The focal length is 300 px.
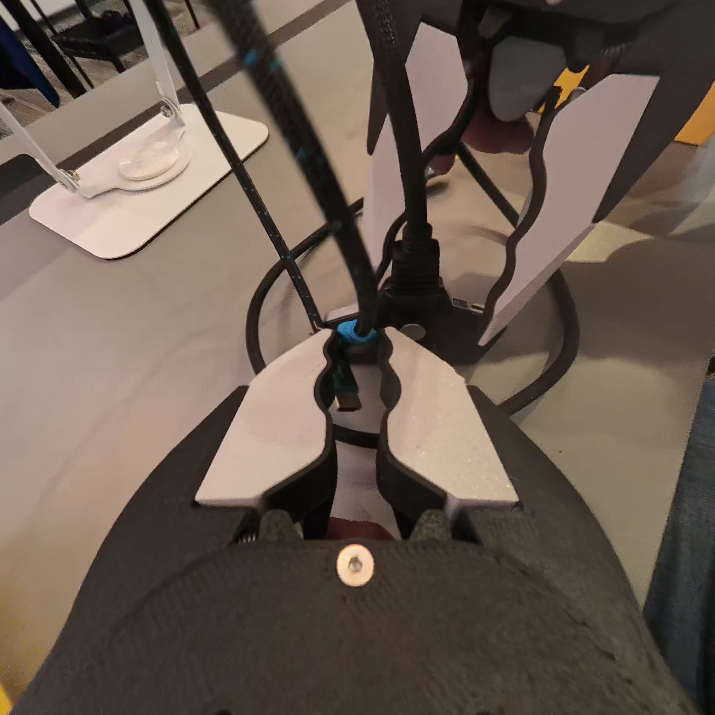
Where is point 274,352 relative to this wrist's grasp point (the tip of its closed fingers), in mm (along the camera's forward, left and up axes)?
(67, 58, -7)

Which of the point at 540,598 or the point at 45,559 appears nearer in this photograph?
the point at 540,598

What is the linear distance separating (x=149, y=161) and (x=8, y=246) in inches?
6.21

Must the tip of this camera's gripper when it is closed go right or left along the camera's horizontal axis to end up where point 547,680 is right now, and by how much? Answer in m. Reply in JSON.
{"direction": "right", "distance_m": 0.024}

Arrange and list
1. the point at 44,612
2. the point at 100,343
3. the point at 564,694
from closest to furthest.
the point at 564,694, the point at 44,612, the point at 100,343

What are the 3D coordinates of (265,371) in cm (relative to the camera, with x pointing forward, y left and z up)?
(9.9, 3.0, -0.5)

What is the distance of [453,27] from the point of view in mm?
98

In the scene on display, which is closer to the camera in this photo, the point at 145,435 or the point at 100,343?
the point at 145,435

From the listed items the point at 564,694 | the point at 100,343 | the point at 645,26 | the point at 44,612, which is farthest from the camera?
the point at 100,343

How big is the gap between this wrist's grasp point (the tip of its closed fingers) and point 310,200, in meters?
0.196

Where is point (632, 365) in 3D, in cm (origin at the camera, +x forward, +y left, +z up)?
(18.0, -16.5, -0.5)

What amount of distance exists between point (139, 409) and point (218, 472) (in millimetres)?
174

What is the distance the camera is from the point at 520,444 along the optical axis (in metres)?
0.074

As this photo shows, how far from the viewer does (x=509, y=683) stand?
1.50 inches

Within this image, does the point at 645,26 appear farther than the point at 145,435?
No

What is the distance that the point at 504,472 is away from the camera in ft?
0.221

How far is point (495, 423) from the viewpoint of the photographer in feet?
0.261

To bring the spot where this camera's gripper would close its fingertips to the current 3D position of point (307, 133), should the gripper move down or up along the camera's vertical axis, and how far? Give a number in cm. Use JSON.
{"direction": "up", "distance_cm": 3.1}

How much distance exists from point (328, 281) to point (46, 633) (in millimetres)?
251

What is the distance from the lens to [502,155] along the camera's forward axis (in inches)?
11.06

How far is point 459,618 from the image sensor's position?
0.142 feet

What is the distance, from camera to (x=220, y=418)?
8.2 cm

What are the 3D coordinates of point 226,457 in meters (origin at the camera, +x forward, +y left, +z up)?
(0.071, 0.031, -0.024)

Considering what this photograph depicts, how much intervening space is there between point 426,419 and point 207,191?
0.330m

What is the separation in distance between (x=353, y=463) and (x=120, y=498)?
137mm

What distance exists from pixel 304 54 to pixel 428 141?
47.0 cm

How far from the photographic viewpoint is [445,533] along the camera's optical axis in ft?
0.185
